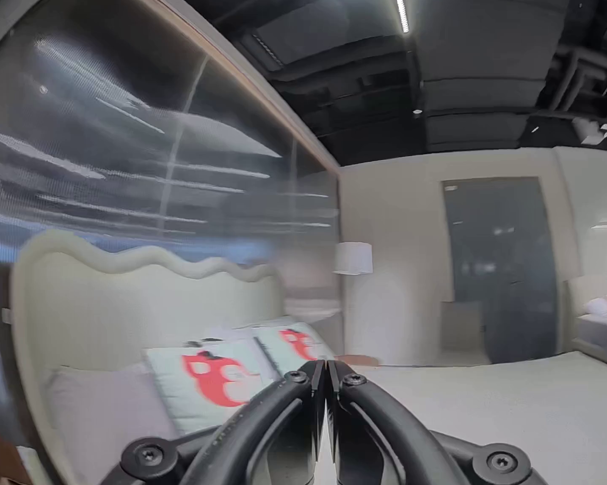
nearest to cam (the surface at (205, 165)|the surface at (363, 252)):
The surface at (205, 165).
the surface at (441, 146) depth estimate:
2.6 m.
deeper of the surface at (381, 345) and the surface at (205, 205):
The surface at (381, 345).
farther from viewpoint the surface at (508, 198) vs the surface at (376, 149):
The surface at (376, 149).
the surface at (376, 149) to the surface at (381, 345) straight line:
2.7 m.
straight-line distance the surface at (205, 165) to the surface at (441, 146):
2.8 m.
